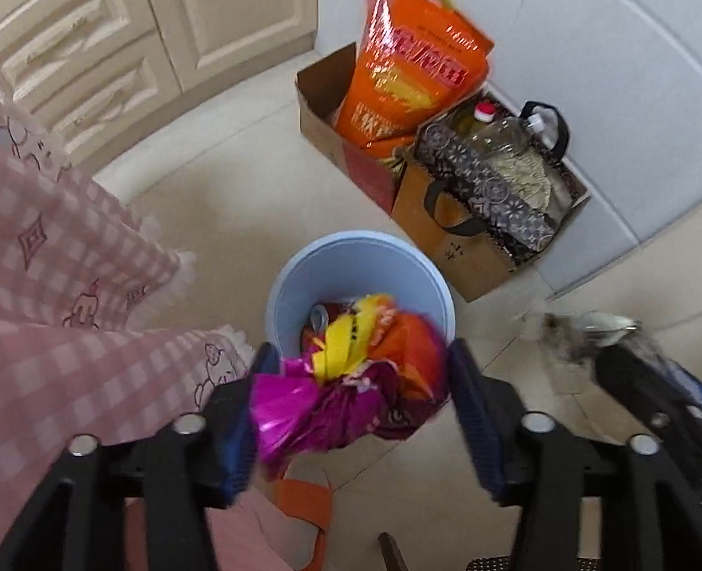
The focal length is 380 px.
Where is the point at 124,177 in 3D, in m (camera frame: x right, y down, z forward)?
(-0.585, -0.265, 0.821)

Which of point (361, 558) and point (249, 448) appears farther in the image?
point (361, 558)

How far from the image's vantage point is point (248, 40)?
79.1cm

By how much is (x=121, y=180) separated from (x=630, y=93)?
107.7 cm

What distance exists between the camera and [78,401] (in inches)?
4.97

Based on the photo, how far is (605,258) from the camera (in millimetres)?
598

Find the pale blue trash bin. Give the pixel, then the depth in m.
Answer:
(295, 267), 0.507 m

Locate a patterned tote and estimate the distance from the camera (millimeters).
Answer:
(486, 187), 526 millimeters

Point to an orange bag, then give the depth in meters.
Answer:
(412, 70), 0.599 meters

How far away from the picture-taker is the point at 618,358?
11.3 cm

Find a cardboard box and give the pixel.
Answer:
[320,113]

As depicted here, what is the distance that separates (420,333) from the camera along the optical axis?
105mm

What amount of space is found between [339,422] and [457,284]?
0.706m

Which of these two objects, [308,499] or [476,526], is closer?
[308,499]

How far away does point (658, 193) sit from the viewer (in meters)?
0.418

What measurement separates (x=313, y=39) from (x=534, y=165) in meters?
0.753

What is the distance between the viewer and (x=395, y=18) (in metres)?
0.557

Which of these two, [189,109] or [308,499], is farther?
[189,109]

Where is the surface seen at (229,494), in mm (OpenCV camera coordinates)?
(-25, 44, 67)

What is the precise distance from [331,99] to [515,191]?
502 millimetres

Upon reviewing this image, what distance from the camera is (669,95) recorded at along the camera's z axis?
311 millimetres
